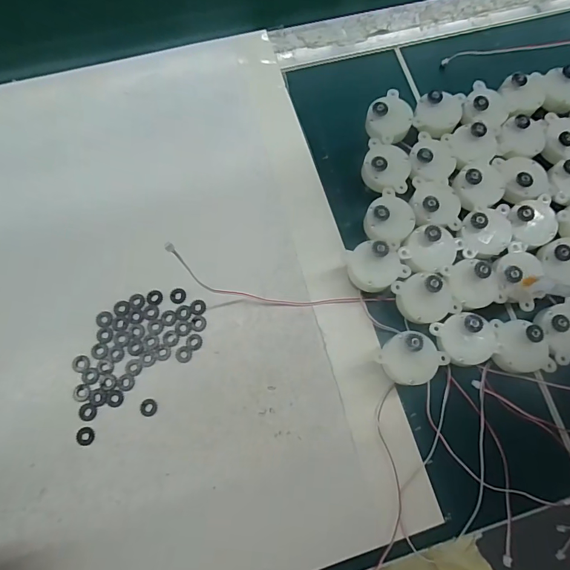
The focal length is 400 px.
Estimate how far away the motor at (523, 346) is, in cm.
25.8
